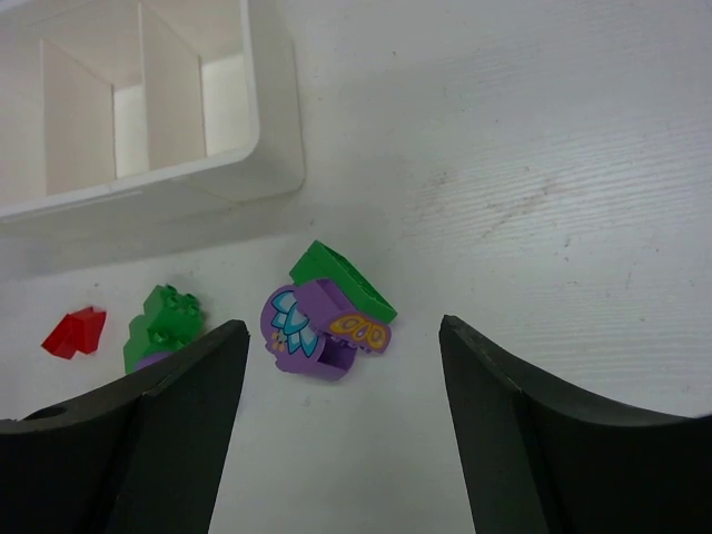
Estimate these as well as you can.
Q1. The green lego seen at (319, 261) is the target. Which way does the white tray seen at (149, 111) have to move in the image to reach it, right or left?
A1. right

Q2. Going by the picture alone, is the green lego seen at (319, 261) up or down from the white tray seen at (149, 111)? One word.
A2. down

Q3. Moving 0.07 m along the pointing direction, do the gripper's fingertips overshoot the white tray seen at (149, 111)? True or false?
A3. false

